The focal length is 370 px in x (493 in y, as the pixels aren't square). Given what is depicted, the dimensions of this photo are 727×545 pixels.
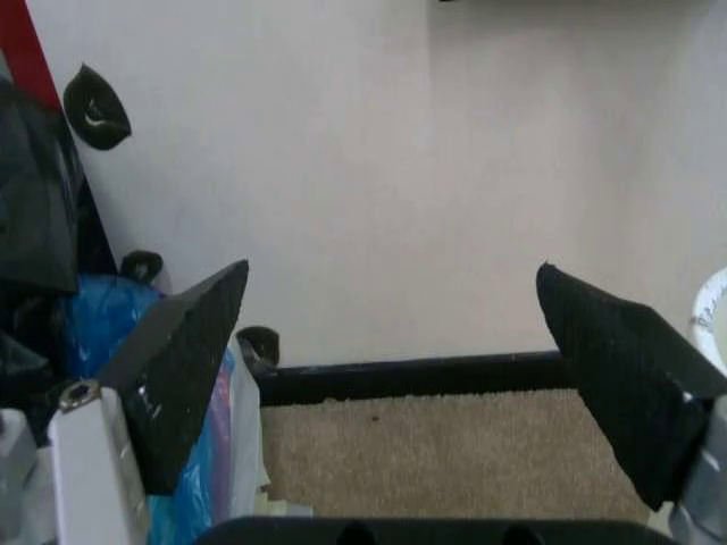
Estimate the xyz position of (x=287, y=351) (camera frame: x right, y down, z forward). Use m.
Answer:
(-0.102, 0.082, 0.536)

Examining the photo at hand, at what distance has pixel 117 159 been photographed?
424mm

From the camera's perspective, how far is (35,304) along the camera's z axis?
0.328 meters

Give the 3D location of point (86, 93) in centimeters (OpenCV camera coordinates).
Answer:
(-28.9, -14.6, 39.1)

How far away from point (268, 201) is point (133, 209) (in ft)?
0.545

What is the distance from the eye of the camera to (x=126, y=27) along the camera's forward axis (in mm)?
370

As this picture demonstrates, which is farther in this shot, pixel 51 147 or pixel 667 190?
pixel 667 190

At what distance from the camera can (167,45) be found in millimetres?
377

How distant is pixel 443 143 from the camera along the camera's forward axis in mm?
417

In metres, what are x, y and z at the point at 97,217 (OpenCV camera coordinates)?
(-0.317, -0.054, 0.446)

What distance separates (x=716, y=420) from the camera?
0.231ft

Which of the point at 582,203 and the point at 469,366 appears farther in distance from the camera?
the point at 469,366

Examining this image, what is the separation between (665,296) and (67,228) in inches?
28.03

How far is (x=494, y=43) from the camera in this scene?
0.377 metres

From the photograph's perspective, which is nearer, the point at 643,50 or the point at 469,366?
the point at 643,50

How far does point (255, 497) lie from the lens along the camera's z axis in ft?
1.382

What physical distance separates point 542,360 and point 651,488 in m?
0.503

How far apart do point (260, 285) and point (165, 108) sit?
191 mm

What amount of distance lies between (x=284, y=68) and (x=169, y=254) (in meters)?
0.234

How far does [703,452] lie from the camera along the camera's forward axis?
0.073 m

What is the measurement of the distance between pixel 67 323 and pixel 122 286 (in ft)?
0.193
